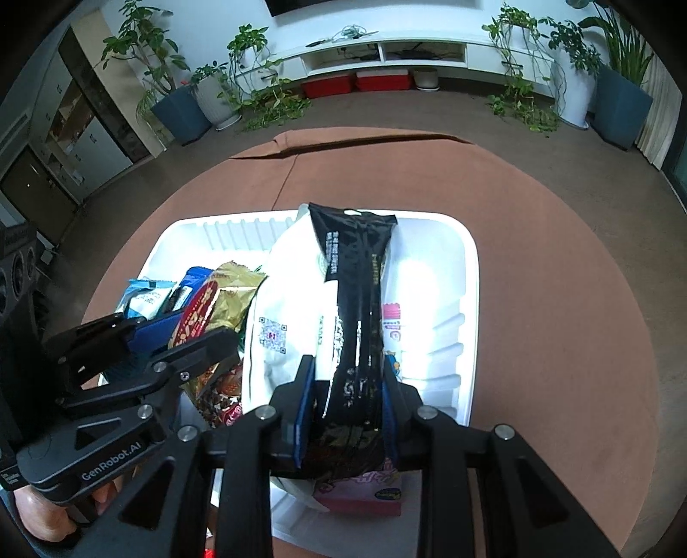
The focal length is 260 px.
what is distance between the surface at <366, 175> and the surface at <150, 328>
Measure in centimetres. 21.6cm.
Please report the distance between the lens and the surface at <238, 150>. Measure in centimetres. 132.0cm.
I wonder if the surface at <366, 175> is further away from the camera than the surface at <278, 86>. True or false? False.
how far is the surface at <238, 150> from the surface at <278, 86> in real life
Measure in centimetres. 52.4cm.
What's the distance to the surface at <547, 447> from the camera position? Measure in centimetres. 9.7cm.
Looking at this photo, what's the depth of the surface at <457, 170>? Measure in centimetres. 20.2cm.
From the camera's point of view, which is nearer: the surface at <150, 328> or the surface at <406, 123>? The surface at <150, 328>.
